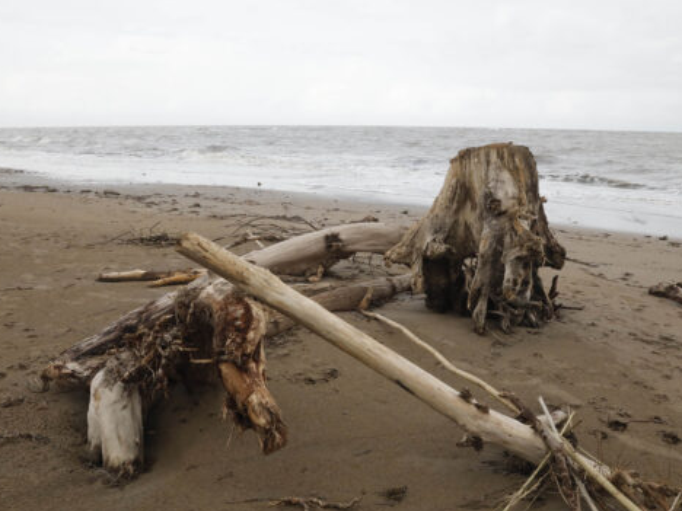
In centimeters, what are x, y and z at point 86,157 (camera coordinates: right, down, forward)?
(-1092, -418, 2199)

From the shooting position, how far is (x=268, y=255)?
4.06m

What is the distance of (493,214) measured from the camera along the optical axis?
3650 mm

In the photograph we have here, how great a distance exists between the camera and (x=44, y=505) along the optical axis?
195 cm

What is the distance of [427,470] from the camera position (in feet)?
7.32

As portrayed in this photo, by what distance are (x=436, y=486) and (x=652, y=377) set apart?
1949 mm

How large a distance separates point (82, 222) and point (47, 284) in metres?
2.93

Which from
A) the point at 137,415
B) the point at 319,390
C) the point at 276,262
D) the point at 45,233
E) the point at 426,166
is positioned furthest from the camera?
the point at 426,166

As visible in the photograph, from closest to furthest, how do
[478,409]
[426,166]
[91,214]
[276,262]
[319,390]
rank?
1. [478,409]
2. [319,390]
3. [276,262]
4. [91,214]
5. [426,166]

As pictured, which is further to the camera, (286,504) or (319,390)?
(319,390)

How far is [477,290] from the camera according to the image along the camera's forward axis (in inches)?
149

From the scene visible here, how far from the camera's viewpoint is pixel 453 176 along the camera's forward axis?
13.0 ft

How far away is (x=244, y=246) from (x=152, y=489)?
13.1ft

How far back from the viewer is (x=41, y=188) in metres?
10.9

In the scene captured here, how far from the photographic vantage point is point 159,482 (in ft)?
6.95

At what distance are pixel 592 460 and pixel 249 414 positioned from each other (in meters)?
1.29

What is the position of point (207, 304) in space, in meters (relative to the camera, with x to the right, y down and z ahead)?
(-0.58, 0.22, 2.24)

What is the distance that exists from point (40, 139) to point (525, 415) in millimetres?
41404

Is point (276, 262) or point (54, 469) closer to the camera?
point (54, 469)

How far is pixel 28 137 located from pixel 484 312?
44.1 meters

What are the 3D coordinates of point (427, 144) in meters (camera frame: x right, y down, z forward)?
(5.09, -6.52, 30.96)

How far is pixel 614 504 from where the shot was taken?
1.87 metres

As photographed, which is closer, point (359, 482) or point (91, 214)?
point (359, 482)
